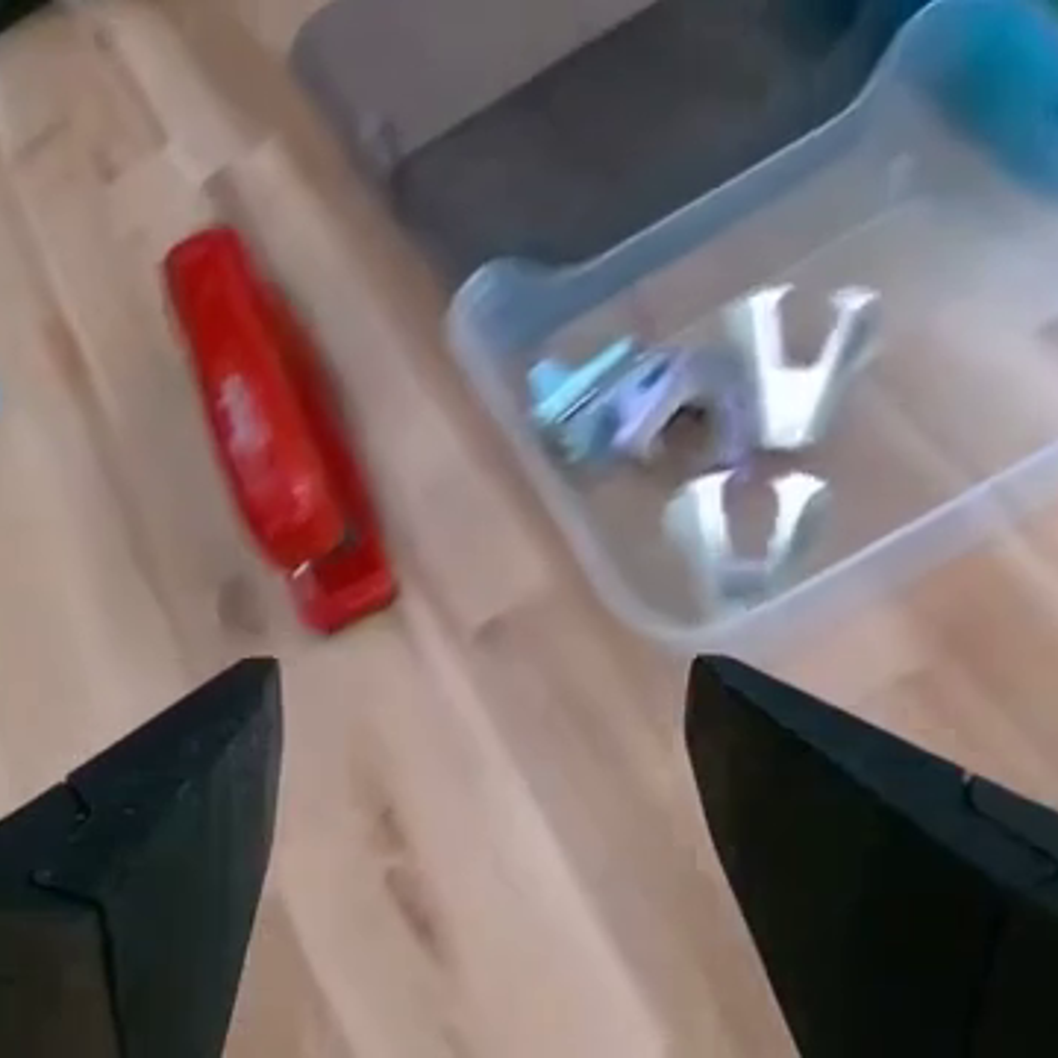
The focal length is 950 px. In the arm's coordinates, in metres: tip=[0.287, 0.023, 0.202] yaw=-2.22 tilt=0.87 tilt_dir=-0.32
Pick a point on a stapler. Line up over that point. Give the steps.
Stapler: pixel (289, 465)
Spot straight below the gripper: (692, 871)
Error right in the image ~ -0.110 m
Error up in the image ~ 0.129 m
Image right, in the arm's axes = (cos(yaw), sin(yaw)) = (cos(-2.22), sin(-2.22)) = (-0.605, -0.797)
Image up, in the arm's axes = (-sin(yaw), cos(yaw)) = (0.797, -0.605)
Move = error right * image right + error up * image up = -0.110 * (-0.605, -0.797) + 0.129 * (0.797, -0.605) = (0.169, 0.010) m
New position = tip + move = (0.287, 0.023) + (0.169, 0.010) = (0.456, 0.033) m
Distance to move = sqrt(0.169**2 + 0.010**2) = 0.169 m
Lined up to begin with (within 0.02 m)? 0.169 >= 0.02, so no
